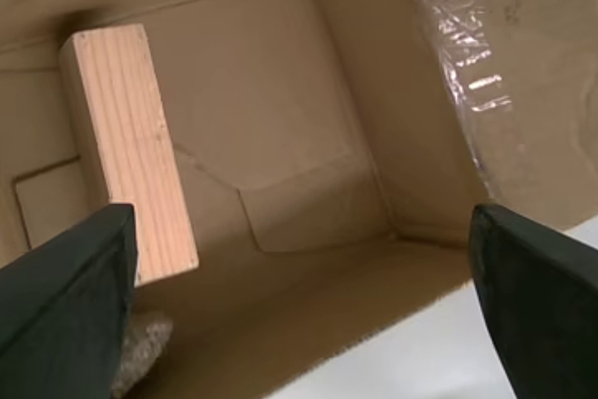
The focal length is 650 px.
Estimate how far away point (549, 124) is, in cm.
32.9
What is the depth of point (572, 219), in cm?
33.1
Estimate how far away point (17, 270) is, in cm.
7.9
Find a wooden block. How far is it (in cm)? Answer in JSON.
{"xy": [106, 62], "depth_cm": 31.4}
